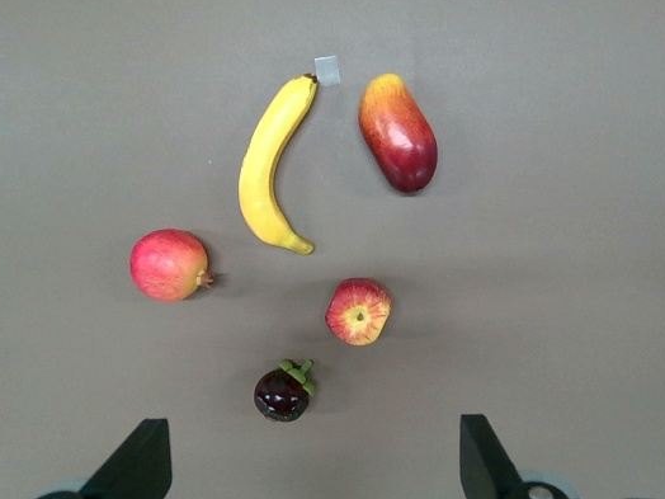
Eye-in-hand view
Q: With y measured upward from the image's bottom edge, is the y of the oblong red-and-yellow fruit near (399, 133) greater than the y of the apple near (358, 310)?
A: yes
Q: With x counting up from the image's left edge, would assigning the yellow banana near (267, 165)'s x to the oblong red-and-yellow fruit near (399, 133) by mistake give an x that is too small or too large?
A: too small
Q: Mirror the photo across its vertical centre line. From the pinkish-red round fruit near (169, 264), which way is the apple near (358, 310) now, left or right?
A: left
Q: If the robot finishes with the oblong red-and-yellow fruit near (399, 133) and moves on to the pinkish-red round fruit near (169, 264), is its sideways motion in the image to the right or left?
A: left
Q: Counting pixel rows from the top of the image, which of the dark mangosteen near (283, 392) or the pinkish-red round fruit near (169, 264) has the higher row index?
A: the dark mangosteen
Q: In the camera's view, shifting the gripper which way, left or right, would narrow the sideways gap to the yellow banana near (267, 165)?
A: left
